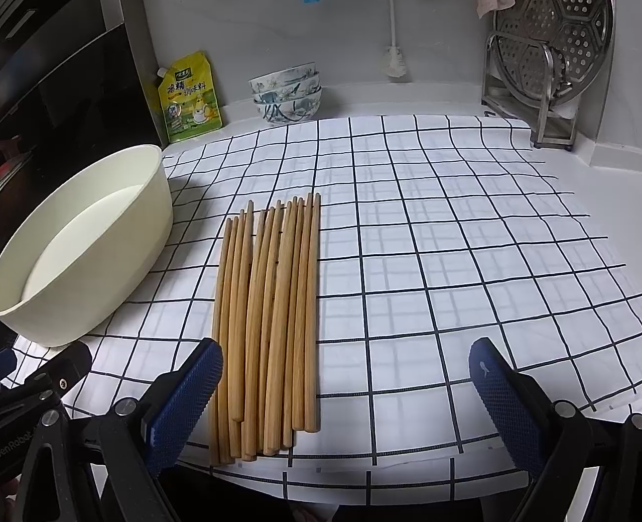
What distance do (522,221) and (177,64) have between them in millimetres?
661

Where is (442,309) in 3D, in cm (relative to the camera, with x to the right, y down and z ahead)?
(8.6, 3.4, 20.4)

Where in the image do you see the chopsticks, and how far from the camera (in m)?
(269,323), 0.216 m

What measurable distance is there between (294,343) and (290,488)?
95 mm

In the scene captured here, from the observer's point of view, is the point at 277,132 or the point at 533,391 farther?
the point at 277,132

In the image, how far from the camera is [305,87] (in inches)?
16.74

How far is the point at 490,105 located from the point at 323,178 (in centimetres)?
41.3

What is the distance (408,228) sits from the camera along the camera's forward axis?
0.27m

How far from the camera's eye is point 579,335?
160mm

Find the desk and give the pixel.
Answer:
(621, 202)

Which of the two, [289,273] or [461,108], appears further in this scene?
[461,108]

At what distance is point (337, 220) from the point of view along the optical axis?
29.2cm

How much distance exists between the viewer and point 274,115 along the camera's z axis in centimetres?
45.4

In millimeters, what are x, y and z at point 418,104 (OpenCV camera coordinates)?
(186, -308, 527)

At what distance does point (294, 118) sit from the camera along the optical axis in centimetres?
46.0

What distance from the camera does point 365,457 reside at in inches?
5.62

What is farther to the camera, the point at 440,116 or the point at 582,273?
the point at 440,116

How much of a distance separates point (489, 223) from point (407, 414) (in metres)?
0.20

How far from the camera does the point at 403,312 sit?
20.8 centimetres
